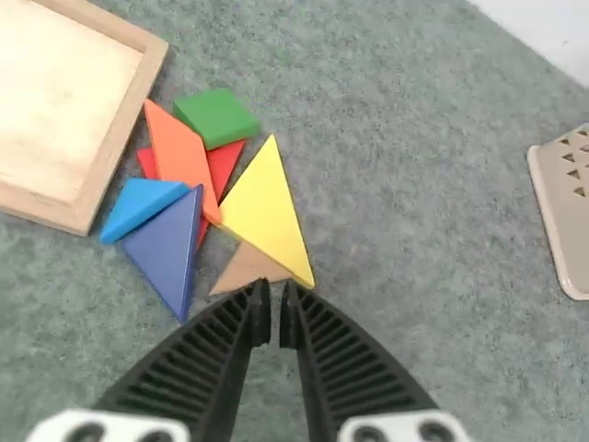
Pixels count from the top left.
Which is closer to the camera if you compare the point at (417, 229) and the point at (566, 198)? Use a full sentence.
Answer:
The nearer to the camera, of the point at (417, 229) and the point at (566, 198), is the point at (417, 229).
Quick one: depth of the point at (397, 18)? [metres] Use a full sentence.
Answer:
The point at (397, 18) appears at a camera distance of 0.355 m.
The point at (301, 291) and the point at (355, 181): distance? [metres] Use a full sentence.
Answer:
Measured point to point, the point at (301, 291) and the point at (355, 181) are 0.165 m apart.
